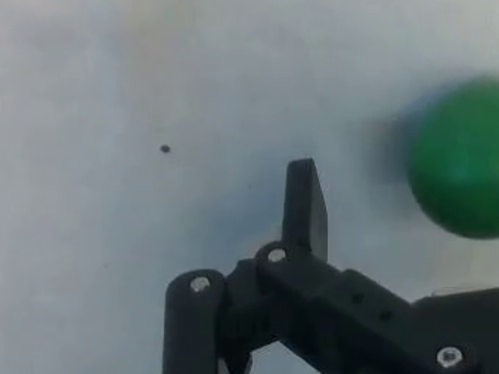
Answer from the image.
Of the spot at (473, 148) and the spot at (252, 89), the spot at (473, 148) is higher.
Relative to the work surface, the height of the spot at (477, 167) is 40 mm.
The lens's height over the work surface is 231 mm.
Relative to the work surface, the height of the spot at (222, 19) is 0 mm.
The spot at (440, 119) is 26 mm above the work surface.
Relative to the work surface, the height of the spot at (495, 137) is 36 mm.
